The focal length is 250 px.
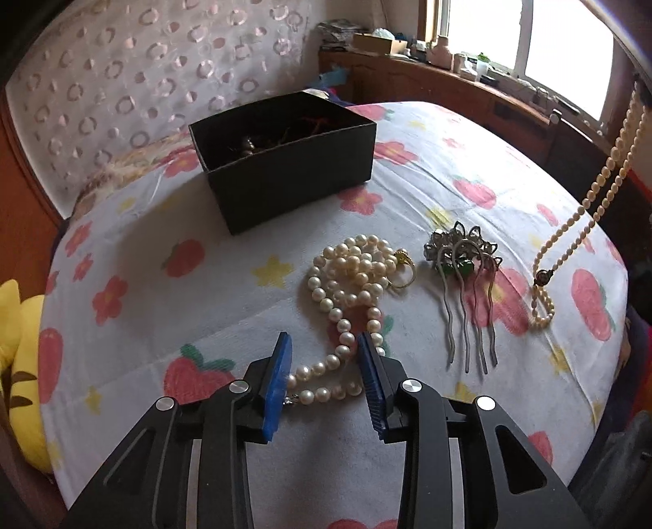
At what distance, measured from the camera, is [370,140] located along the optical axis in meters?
0.168

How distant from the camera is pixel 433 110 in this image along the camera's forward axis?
0.343 meters

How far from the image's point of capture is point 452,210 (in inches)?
7.34

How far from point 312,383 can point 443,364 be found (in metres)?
0.071

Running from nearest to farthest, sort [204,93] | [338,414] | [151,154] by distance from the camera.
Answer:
[338,414] < [151,154] < [204,93]

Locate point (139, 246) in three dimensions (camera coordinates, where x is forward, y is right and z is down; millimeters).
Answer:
(173, -161, -26)

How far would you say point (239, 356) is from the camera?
0.410 ft

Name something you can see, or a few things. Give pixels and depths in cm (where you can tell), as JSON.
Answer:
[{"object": "window", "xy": [525, 44]}, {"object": "pearl necklace", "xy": [350, 280]}, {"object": "black box", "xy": [285, 162], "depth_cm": 14.8}]

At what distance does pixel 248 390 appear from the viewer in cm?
7.2

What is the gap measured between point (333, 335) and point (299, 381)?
30mm

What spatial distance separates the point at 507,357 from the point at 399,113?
36.0 centimetres

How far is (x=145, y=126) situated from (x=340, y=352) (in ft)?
6.732

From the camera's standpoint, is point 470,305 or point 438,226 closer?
point 470,305

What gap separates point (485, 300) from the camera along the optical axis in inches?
5.49

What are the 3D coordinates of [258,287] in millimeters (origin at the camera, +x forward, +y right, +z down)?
(149, -40, 7)

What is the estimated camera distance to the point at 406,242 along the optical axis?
16.7cm

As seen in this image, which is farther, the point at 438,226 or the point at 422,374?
the point at 438,226

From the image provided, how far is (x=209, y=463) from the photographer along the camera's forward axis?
42 millimetres
